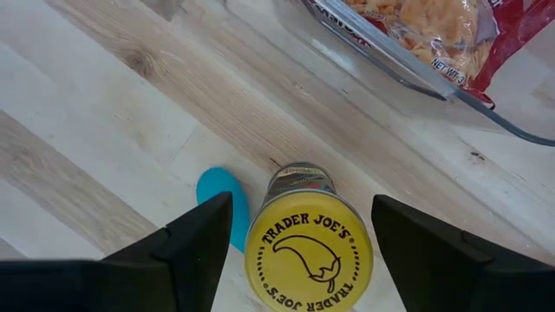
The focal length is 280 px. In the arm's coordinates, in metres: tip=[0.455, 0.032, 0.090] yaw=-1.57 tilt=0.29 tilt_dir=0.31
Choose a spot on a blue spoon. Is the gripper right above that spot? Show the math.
Blue spoon: pixel (217, 183)
Going straight down, the gripper lands at: (305, 205)
Offset right in the picture ≈ -0.063 m
Offset up in the picture ≈ -0.009 m, after correcting for the viewing angle (in raw pixels, the point is above the landing spot)
Picture right, in the arm's axes = (cos(yaw), sin(yaw)) = (cos(-1.57), sin(-1.57)) = (0.001, -1.000)
Picture up, in the arm's axes = (-sin(yaw), cos(yaw)) = (1.000, 0.001)
Move = offset right × picture right + offset up × picture up = -0.063 × (0.001, -1.000) + (-0.009) × (1.000, 0.001) = (-0.009, 0.063) m
New position = tip + move = (0.455, 0.032) + (-0.009, 0.063) = (0.446, 0.095) m
Length of the move = √((-0.009)² + 0.063²) = 0.064 m
Lined up (within 0.02 m)? 0.064 ≥ 0.02, so no
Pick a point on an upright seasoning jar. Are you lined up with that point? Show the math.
Upright seasoning jar: pixel (309, 245)
Going straight down, the gripper lands at: (305, 205)
Offset right in the picture ≈ 0.002 m
Offset up in the picture ≈ -0.009 m
Picture right, in the arm's axes = (cos(yaw), sin(yaw)) = (cos(-1.57), sin(-1.57)) = (0.001, -1.000)
Picture up, in the arm's axes = (-sin(yaw), cos(yaw)) = (1.000, 0.001)
Move = offset right × picture right + offset up × picture up = 0.002 × (0.001, -1.000) + (-0.009) × (1.000, 0.001) = (-0.009, -0.002) m
New position = tip + move = (0.455, 0.032) + (-0.009, -0.002) = (0.446, 0.030) m
Length of the move = √((-0.009)² + (-0.002)²) = 0.009 m
Lined up (within 0.02 m)? 0.009 < 0.02, so yes
